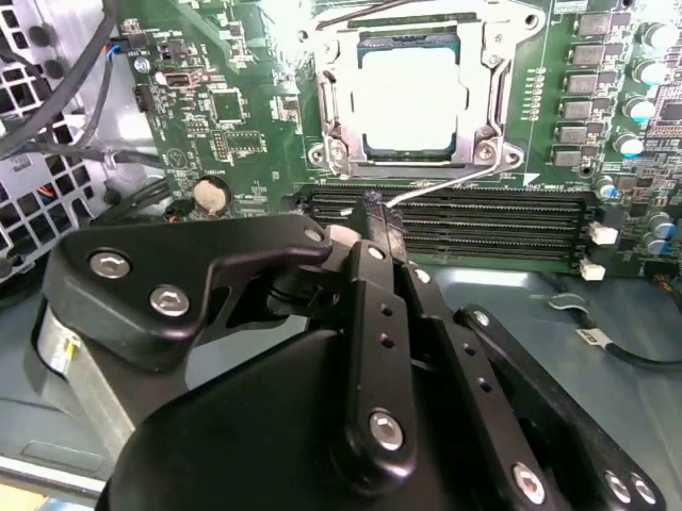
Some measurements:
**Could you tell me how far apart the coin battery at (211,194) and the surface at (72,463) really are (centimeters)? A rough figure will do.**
14 centimeters

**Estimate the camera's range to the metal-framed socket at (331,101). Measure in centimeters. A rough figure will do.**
19 centimeters

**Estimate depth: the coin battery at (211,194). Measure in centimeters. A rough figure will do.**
24 centimeters

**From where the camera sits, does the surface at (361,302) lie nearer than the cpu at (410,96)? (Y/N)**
Y

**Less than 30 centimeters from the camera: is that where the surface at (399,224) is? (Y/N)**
Y

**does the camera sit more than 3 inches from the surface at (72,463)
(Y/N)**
Y

